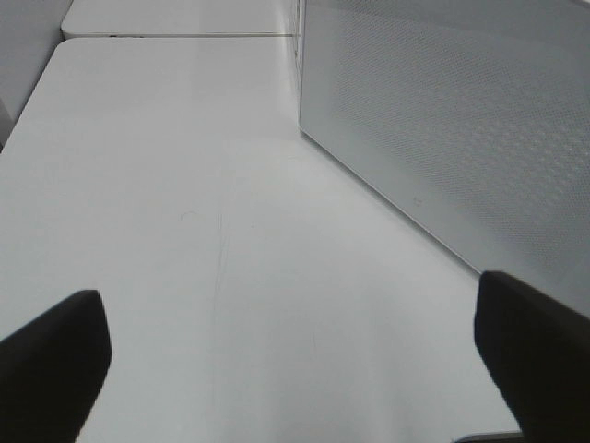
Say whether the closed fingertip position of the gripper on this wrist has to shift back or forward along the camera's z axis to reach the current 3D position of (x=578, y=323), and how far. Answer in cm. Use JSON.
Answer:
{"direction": "back", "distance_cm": 3.0}

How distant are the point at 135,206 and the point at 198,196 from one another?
6.4 centimetres

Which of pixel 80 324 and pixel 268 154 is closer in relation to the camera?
pixel 80 324

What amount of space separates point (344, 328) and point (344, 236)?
98 mm

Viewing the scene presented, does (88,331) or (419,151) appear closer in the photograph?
(88,331)

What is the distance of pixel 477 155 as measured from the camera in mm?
363

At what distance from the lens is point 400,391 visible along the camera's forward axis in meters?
0.353

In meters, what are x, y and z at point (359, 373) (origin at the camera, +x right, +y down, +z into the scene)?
(0.052, 0.136, 0.361)

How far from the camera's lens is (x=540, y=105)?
30.5 cm

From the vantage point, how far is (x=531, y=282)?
0.377 meters

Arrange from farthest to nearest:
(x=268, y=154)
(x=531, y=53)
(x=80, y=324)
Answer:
(x=268, y=154) > (x=531, y=53) > (x=80, y=324)

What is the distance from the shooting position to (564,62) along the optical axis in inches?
11.04

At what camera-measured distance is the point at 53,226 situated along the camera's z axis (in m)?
0.453

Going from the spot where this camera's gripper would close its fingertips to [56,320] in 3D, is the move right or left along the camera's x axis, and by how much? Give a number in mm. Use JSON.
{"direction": "left", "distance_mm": 51}

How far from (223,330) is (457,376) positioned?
19.2cm

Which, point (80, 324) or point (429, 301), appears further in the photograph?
point (429, 301)

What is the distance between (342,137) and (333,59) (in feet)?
0.273

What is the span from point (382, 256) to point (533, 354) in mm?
342

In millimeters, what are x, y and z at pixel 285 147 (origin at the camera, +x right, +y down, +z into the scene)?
(-9, -64, 538)

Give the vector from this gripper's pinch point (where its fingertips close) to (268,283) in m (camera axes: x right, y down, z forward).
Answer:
(-0.022, 0.043, 0.293)

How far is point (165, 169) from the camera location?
1.670 feet

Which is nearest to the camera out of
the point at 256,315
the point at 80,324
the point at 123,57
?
the point at 80,324

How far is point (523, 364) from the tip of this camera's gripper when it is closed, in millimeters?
54

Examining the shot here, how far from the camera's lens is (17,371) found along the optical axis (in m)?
0.084

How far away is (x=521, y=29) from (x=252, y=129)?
1.085 feet

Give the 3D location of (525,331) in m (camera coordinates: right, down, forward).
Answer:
(0.050, 0.028, 0.099)

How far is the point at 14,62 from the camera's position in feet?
1.842
